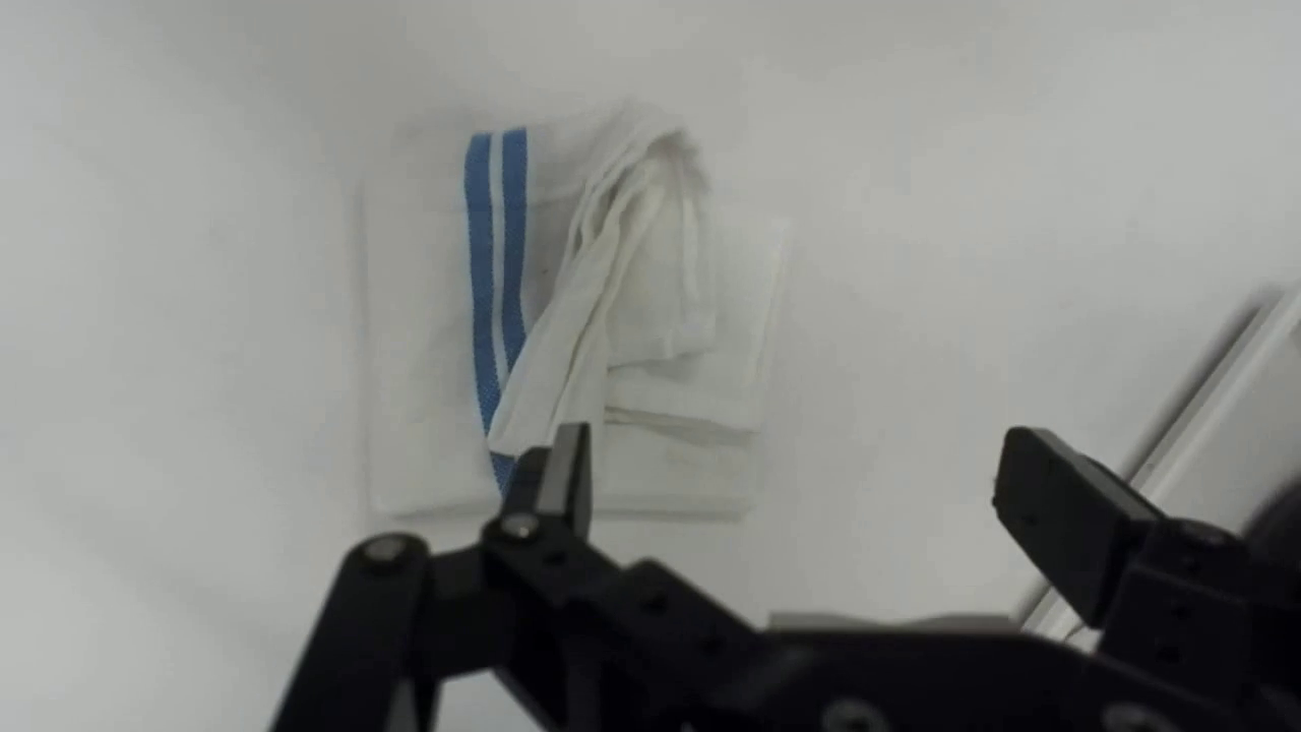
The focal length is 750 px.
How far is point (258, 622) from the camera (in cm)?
32.5
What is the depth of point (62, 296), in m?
0.290
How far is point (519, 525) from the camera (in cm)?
11.4
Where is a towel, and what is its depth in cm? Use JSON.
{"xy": [571, 291], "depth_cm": 32.2}
